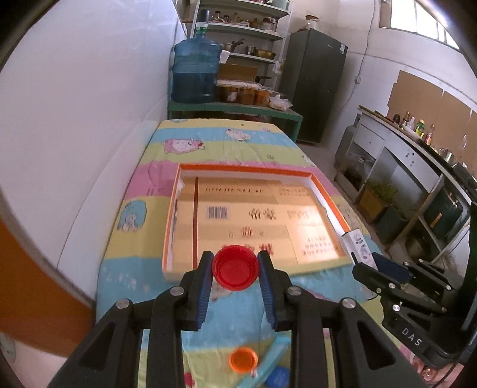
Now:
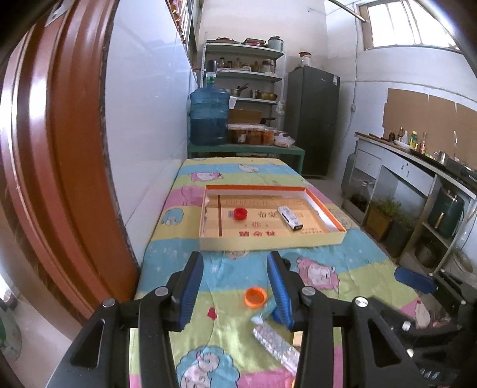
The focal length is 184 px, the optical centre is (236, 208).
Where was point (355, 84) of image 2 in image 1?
[364, 57]
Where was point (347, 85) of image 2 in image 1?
[354, 56]
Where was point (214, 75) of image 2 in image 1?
[205, 25]
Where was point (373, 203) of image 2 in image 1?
[368, 183]
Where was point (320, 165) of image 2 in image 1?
[315, 131]
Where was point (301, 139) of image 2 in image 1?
[297, 102]
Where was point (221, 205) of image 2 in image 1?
[198, 196]
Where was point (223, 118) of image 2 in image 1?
[211, 73]
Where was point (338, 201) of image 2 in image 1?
[331, 173]
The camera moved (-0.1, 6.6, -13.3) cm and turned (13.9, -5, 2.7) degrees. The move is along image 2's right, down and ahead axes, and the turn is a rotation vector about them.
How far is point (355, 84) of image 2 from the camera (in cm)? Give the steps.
Match in image 1: (364, 57)
Lens distortion: too large to triangulate
Estimated depth ≈ 155.3 cm
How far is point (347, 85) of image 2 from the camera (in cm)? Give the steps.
Match in image 1: (354, 56)
Lens distortion: too large to triangulate
Estimated depth ≈ 169.7 cm
